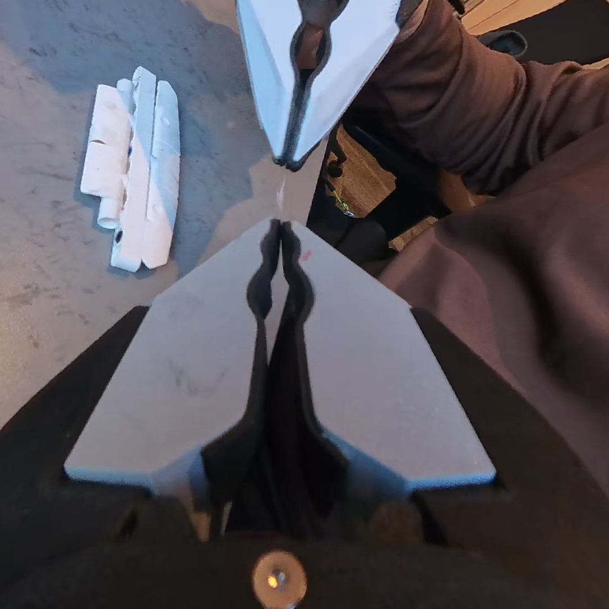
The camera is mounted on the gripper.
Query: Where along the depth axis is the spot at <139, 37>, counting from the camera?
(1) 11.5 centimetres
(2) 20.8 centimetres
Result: 2
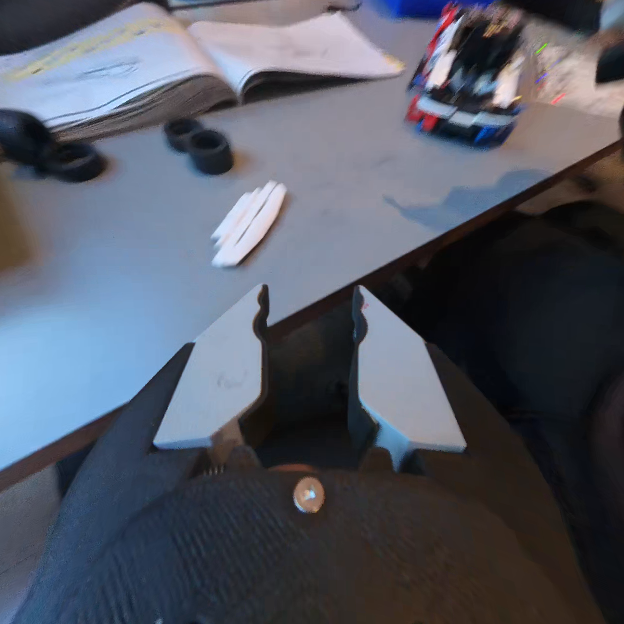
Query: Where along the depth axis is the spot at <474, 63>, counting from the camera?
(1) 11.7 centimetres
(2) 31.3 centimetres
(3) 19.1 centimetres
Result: 2
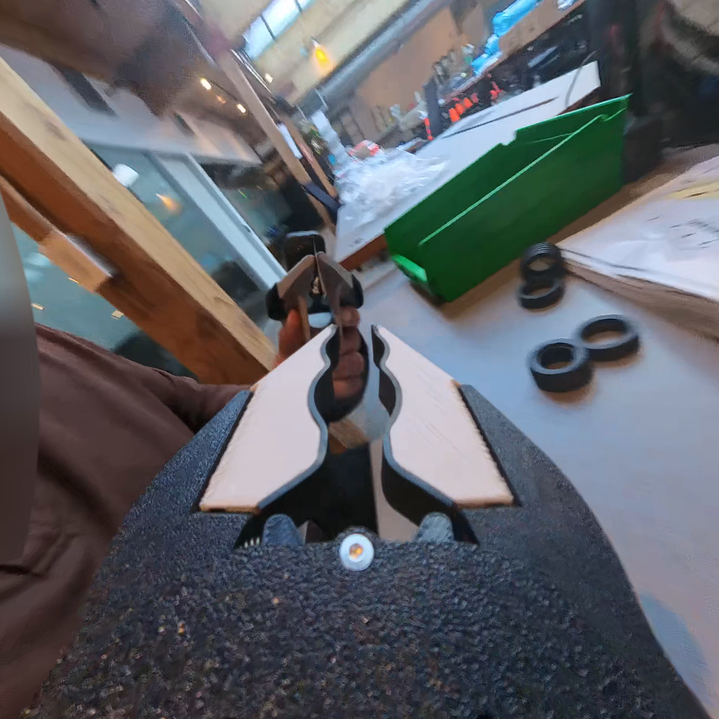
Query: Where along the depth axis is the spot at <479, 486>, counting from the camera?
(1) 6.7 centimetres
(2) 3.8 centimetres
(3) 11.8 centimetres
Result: 1
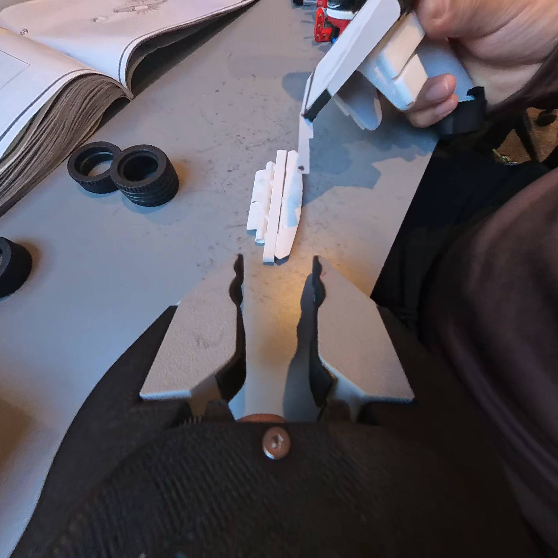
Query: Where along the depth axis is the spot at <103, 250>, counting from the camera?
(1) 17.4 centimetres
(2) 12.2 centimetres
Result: 1
